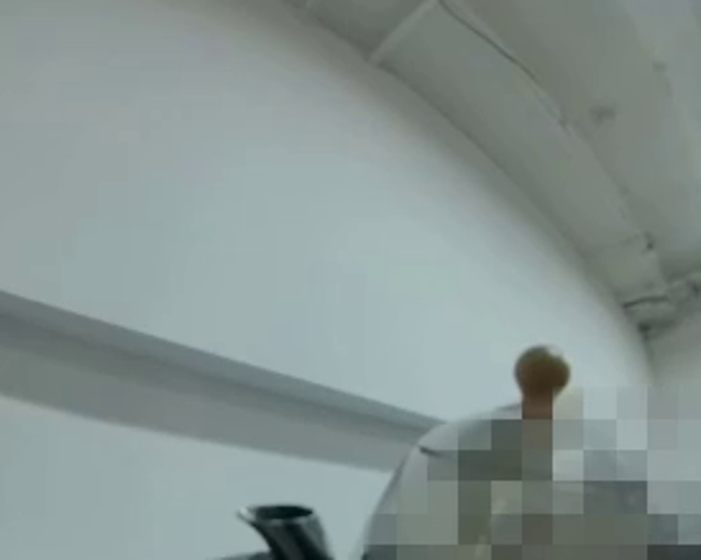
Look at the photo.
Please compare pixel x=382, y=31 and pixel x=410, y=259 and say which is nearer to the camera.
pixel x=410, y=259
Which is the closer of the two, pixel x=24, y=262 or pixel x=551, y=187?
pixel x=24, y=262
How far does the camera sit from pixel x=338, y=446?
0.93 m
What's the straight distance from pixel x=410, y=259 over to pixel x=576, y=246?
2.16 m
Could you check which is nearer to the camera, pixel x=126, y=93 or pixel x=576, y=246?
pixel x=126, y=93
